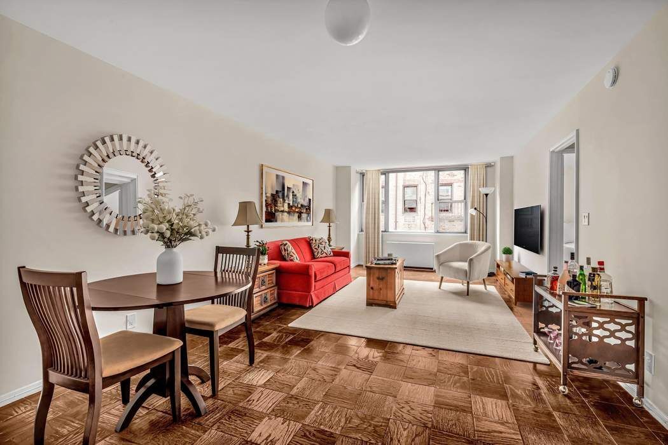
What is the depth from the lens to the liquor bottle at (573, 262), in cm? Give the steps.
Edge pixels: (573, 251), (572, 274)
Real size parallel to the image plane: about 17.5 cm
Size in pixels = sqrt((573 - 572)^2 + (274 - 251)^2) = 23 px
Focal length: about 310 px
Distance = focal length * real size / size in pixels = 310 * 17.5 / 23 = 235.9 cm
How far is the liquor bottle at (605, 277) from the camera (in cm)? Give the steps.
Edge pixels: (603, 261), (607, 294)
Real size parallel to the image plane: about 23.6 cm
Size in pixels = sqrt((607 - 603)^2 + (294 - 261)^2) = 33 px
Distance = focal length * real size / size in pixels = 310 * 23.6 / 33 = 221.7 cm
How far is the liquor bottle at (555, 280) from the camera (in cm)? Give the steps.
Edge pixels: (556, 266), (553, 291)
Real size parallel to the image plane: about 20.3 cm
Size in pixels = sqrt((556 - 553)^2 + (291 - 266)^2) = 25 px
Distance = focal length * real size / size in pixels = 310 * 20.3 / 25 = 251.7 cm
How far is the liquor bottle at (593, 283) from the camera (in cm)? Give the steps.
Edge pixels: (594, 267), (594, 303)
Real size parallel to the image plane: about 26.1 cm
Size in pixels = 303 - 267 = 36 px
Distance = focal length * real size / size in pixels = 310 * 26.1 / 36 = 224.8 cm
